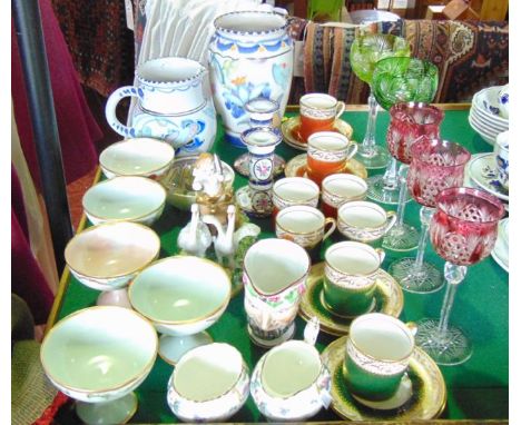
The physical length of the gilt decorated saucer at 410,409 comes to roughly 115 millimeters.
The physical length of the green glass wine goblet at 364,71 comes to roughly 190 millimeters.
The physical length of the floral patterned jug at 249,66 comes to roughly 181 millimeters.
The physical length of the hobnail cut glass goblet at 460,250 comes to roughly 184 millimeters.
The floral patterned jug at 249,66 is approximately 113 millimeters in width.
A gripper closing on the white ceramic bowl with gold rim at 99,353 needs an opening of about 95 millimeters.
